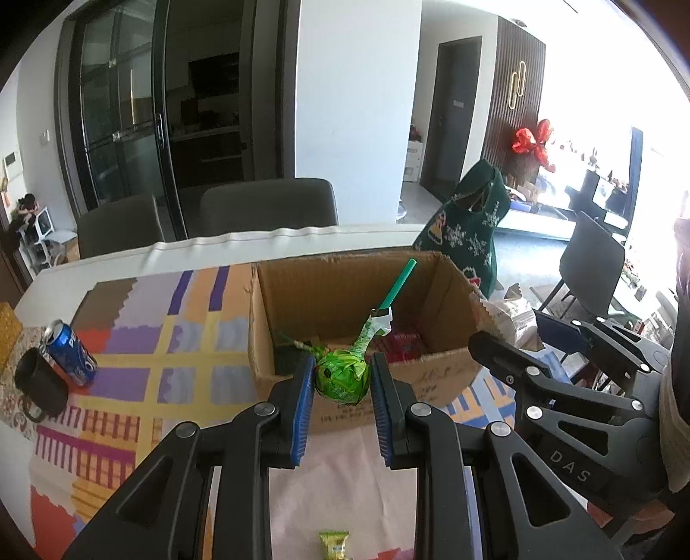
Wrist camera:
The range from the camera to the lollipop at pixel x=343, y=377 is 10.7 centimetres.
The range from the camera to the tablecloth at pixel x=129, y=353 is 33.2 centimetres.
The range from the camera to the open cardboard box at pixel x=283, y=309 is 32.7 centimetres.
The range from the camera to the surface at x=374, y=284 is 32.9 centimetres.
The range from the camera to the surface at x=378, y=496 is 22.8 centimetres.
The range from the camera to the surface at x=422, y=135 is 298.7 centimetres.
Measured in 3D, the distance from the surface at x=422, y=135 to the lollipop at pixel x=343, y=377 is 375.3 centimetres.
